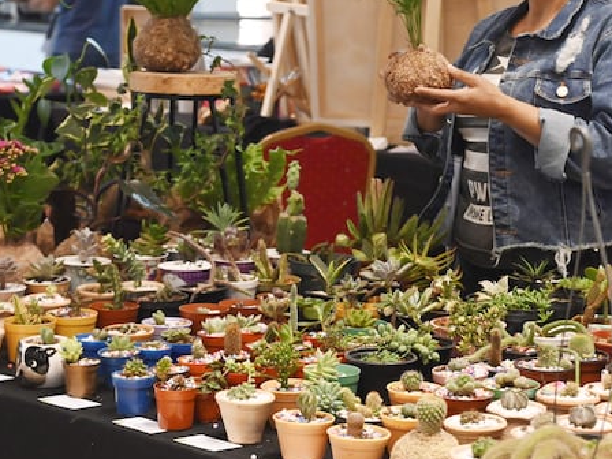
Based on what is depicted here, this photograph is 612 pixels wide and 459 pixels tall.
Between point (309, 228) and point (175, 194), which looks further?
point (309, 228)

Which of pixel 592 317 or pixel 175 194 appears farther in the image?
pixel 175 194

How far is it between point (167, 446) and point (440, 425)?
414 mm

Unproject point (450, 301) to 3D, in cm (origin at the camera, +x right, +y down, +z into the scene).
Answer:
(23, 11, 239)

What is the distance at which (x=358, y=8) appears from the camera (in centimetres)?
488

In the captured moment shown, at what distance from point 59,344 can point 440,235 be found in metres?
0.80

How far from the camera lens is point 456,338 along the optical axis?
228 centimetres

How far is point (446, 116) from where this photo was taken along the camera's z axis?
276 cm

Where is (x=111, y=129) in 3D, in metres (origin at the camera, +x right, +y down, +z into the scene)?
(-0.42, -0.22, 3.28)

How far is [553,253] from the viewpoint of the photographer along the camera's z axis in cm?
267

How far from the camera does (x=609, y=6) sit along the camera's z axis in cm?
259

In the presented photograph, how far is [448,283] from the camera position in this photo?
252 cm

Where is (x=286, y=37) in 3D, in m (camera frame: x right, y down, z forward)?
(-0.07, -0.67, 5.27)

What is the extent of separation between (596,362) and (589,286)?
0.35 m

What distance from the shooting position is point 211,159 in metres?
3.22

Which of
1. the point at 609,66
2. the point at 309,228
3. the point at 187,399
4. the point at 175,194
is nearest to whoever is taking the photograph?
the point at 187,399

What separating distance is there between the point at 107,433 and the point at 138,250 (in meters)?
0.84

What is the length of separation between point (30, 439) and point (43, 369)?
11 cm

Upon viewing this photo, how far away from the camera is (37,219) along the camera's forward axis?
9.79 feet

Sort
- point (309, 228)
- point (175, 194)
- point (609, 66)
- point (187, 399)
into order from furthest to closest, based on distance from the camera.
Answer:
point (309, 228) → point (175, 194) → point (609, 66) → point (187, 399)

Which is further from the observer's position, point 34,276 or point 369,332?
point 34,276

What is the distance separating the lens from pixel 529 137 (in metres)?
2.48

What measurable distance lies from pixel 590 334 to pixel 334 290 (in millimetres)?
525
